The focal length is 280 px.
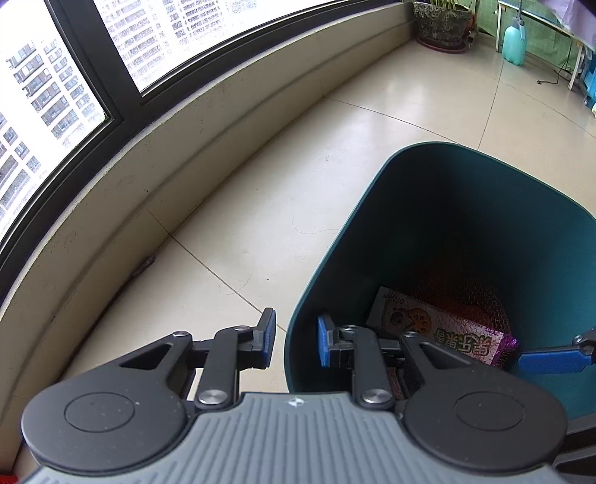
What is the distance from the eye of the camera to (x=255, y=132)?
0.624 m

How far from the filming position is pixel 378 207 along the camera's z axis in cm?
18.5

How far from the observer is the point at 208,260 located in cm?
51.1

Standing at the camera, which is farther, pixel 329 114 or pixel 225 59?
pixel 329 114

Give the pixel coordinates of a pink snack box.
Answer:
(443, 331)

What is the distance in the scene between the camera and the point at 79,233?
39.5 centimetres

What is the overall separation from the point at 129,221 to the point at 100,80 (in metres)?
0.283

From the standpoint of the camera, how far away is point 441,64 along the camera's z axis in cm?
81.3

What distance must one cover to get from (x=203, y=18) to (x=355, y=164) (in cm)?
48.9

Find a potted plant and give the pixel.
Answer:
[443,22]

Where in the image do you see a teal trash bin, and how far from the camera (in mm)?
(372, 208), 179 mm

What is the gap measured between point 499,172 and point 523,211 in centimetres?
4.4

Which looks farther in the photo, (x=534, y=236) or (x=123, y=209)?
(x=123, y=209)

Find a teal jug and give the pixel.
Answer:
(513,40)

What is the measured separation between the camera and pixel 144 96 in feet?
1.359

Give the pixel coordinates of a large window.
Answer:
(75, 93)

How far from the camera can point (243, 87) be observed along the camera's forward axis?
1.745 ft

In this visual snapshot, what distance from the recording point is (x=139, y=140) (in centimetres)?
42.1

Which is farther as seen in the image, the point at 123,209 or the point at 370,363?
the point at 123,209

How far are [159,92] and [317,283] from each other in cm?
51.1

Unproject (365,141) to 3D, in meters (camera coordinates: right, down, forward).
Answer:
(0.166, -0.254, 0.614)

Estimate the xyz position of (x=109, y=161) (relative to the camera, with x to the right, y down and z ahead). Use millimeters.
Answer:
(-342, -160, 409)
